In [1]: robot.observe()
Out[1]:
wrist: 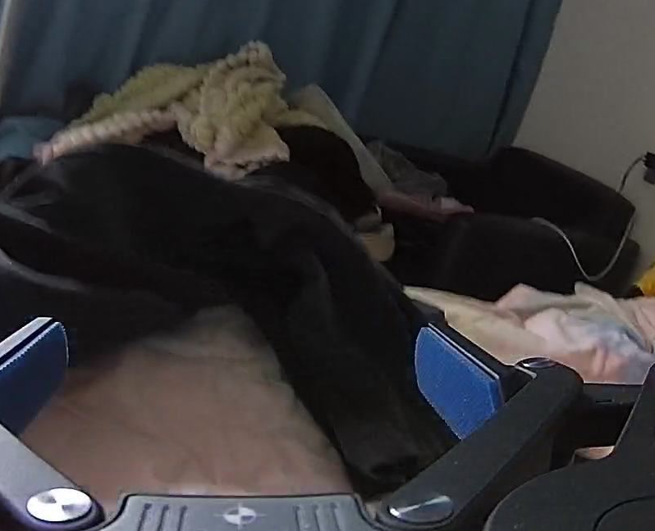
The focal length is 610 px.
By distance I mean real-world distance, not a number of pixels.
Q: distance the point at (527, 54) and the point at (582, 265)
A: About 0.90 meters, straight-line.
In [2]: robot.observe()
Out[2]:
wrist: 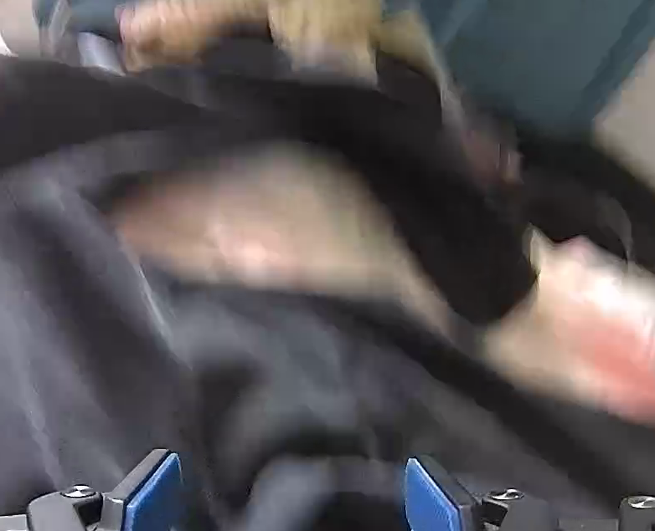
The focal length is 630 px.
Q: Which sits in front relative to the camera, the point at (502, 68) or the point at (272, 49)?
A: Going with the point at (272, 49).
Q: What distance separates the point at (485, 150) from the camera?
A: 1.57 meters or so.
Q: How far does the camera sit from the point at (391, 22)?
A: 1.36 meters or so.
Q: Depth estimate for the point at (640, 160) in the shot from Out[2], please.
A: About 1.82 meters from the camera.
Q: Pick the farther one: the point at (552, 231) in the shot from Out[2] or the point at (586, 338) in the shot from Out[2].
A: It would be the point at (552, 231) in the shot from Out[2].
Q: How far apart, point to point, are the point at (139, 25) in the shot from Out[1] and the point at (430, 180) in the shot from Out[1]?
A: It comes to 0.91 meters.
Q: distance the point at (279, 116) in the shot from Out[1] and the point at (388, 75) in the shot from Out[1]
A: roughly 0.56 meters
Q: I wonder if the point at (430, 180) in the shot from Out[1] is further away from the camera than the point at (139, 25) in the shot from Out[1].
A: yes
